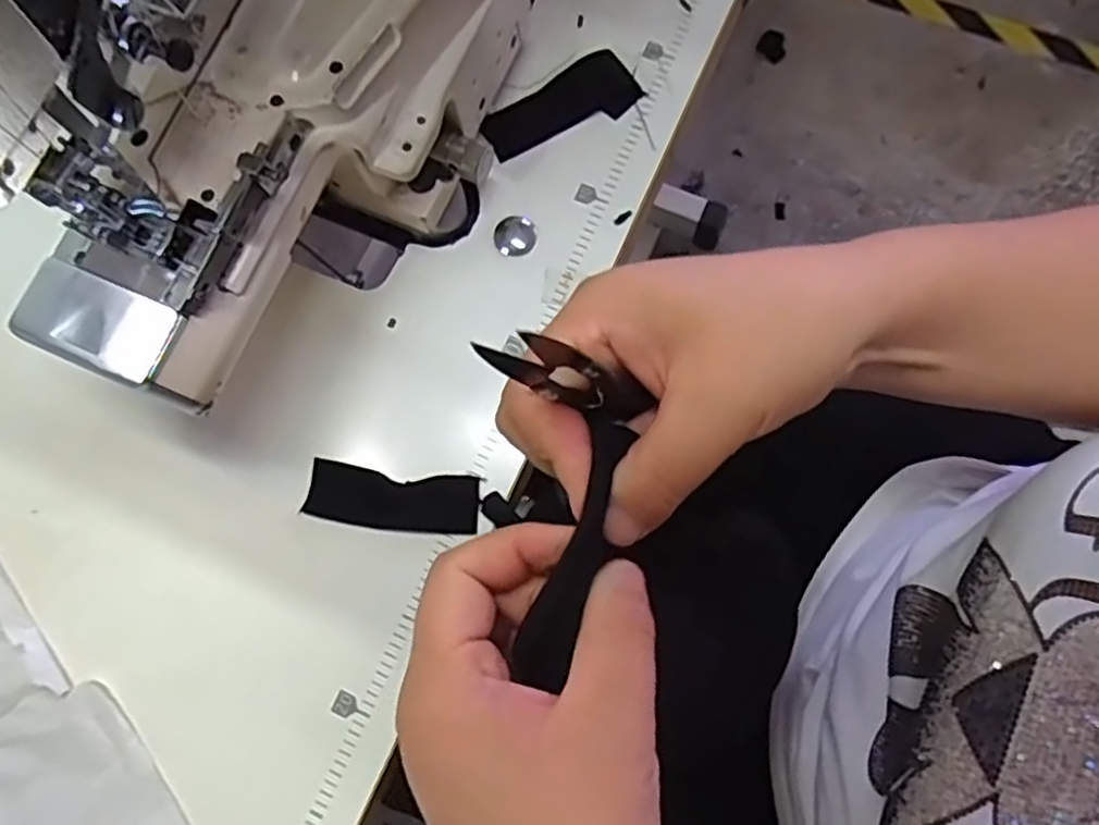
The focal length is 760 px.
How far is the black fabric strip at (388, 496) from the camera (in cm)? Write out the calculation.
Edges: (308, 489), (478, 509)
True size ≈ 8.8 cm
Size in the image = √((478 − 308)² + (509 − 489)²) = 171 px
Distance from the camera = focal length × true size ÷ size in the image = 760 × 8.8 ÷ 171 = 39.1 cm
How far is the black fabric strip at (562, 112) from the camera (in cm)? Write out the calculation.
Edges: (494, 153), (629, 71)
True size ≈ 9.0 cm
Size in the image = √((629 − 494)² + (153 − 71)²) = 158 px
Distance from the camera = focal length × true size ÷ size in the image = 760 × 9.0 ÷ 158 = 43.3 cm
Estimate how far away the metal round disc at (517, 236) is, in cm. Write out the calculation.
Edges: (492, 236), (537, 236)
True size ≈ 2.5 cm
Size in the image = 537 − 492 = 45 px
Distance from the camera = focal length × true size ÷ size in the image = 760 × 2.5 ÷ 45 = 42.2 cm
